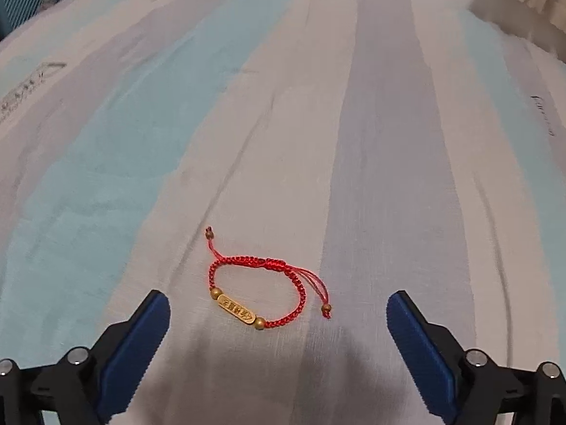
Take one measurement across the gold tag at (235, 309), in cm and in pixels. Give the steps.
True size ~ 3.0 cm
Opposite edges: (217, 298), (254, 321)
Size in pixels = sqrt((254 - 217)**2 + (321 - 298)**2) = 44 px
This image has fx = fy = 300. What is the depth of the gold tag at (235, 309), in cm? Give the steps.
Distance = focal length * true size / size in pixels = 300 * 3.0 / 44 = 20.5 cm
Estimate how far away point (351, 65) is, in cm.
41.4
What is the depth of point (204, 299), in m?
0.197
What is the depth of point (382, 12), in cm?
55.8
